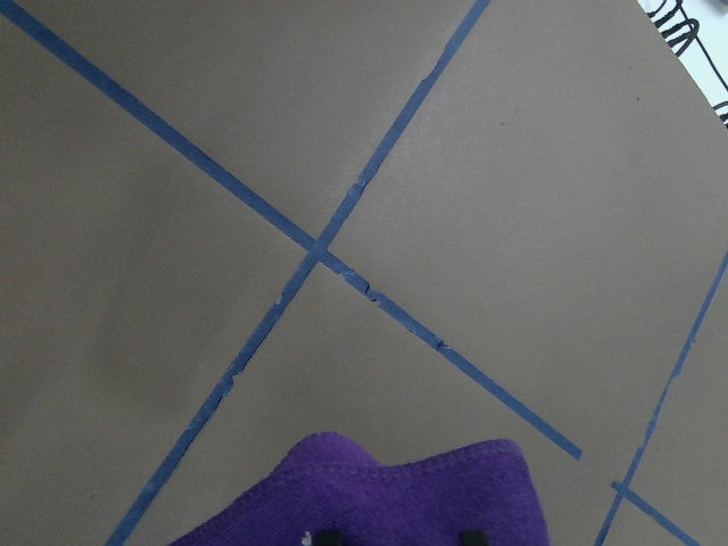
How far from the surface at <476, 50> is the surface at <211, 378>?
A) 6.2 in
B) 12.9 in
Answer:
B
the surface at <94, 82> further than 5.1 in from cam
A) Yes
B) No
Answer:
A
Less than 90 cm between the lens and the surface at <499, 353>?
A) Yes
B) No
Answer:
A
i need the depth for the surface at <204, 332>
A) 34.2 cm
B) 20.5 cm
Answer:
A
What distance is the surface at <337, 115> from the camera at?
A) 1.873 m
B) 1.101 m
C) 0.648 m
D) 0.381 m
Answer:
D
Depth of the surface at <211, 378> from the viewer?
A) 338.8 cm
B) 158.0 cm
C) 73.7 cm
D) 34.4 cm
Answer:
D
